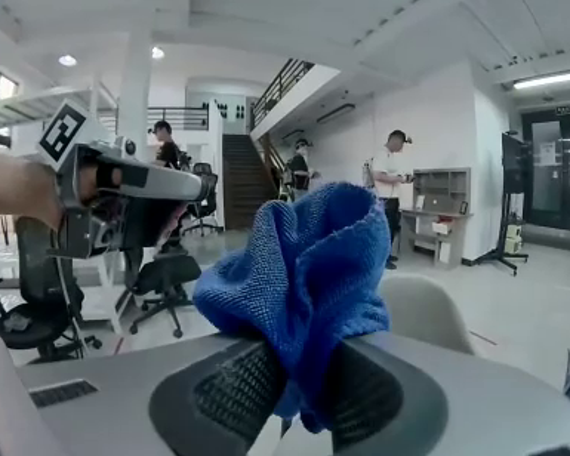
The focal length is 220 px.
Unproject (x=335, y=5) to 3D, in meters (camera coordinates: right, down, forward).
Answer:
(0.468, -2.246, 1.616)

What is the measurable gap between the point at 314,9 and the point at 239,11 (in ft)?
2.617

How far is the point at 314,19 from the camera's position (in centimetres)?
188.6

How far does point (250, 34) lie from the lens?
196.3 centimetres

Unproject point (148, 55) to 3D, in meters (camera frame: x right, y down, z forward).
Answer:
(-1.382, -1.658, 1.683)

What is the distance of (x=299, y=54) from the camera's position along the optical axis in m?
2.247

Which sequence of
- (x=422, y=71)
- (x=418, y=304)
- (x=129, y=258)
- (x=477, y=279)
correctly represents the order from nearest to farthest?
(x=418, y=304) → (x=129, y=258) → (x=477, y=279) → (x=422, y=71)

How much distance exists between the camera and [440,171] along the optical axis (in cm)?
268.5

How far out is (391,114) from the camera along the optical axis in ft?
11.371

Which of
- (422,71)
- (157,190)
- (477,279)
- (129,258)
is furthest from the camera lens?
(422,71)

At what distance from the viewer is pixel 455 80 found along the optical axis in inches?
88.42

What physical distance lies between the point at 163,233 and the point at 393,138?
2.979 meters

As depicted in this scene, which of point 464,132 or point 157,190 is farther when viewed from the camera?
point 464,132

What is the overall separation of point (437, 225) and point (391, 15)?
252.3cm

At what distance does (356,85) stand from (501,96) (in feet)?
8.581

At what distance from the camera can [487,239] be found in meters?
2.594

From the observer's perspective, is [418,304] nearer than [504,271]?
Yes

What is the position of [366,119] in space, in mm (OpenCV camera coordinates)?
(1644, -2214, 4071)

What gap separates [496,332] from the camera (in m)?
1.238

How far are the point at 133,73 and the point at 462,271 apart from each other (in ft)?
14.107

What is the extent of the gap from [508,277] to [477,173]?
1.383 meters

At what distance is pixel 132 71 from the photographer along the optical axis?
64.66 inches

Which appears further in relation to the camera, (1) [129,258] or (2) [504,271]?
(2) [504,271]
